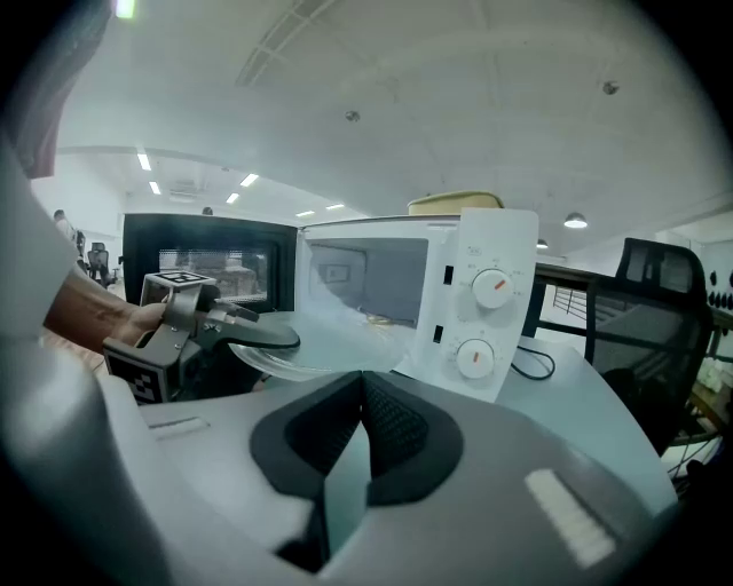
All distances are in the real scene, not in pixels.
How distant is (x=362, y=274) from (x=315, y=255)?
21.0cm

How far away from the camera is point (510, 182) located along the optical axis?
2.75 m

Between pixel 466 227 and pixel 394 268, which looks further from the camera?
pixel 394 268

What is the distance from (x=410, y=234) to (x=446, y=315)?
0.396 ft

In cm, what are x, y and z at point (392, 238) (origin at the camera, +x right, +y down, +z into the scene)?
(4.6, -7.7, 25.6)

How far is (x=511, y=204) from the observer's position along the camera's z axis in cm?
338.3

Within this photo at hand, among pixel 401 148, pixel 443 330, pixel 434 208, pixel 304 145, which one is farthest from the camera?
pixel 401 148

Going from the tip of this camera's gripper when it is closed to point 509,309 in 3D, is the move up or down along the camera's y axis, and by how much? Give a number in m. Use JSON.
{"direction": "up", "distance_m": 0.032}

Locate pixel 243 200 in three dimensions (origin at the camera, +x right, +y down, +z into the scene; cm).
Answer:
(-341.0, -253.2, 409.4)

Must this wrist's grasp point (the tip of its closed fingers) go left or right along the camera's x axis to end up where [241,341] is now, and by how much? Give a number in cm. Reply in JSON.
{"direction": "left", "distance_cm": 10.5}

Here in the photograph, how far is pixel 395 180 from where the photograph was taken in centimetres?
351.8

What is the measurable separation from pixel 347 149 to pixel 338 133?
33.2 cm

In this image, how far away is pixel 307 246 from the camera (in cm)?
39.0

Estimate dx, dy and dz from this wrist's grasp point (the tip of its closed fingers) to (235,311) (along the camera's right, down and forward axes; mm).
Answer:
(-126, -29, 52)

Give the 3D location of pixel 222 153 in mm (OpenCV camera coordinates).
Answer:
(-1976, -1917, 1671)

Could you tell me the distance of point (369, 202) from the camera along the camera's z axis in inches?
141.55

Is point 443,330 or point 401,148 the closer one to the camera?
point 443,330

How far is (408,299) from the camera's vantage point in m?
0.53

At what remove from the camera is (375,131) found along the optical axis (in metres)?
2.36

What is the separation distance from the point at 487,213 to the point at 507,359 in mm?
154

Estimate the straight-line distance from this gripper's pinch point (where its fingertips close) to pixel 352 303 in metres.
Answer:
0.46

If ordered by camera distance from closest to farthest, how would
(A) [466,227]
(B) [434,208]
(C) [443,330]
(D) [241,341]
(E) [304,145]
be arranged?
(D) [241,341], (A) [466,227], (C) [443,330], (B) [434,208], (E) [304,145]

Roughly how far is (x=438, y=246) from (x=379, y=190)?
12.897 ft

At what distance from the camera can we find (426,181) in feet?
11.50

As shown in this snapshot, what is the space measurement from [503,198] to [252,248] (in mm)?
5262

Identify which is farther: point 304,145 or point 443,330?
point 304,145

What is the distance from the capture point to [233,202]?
13.103ft
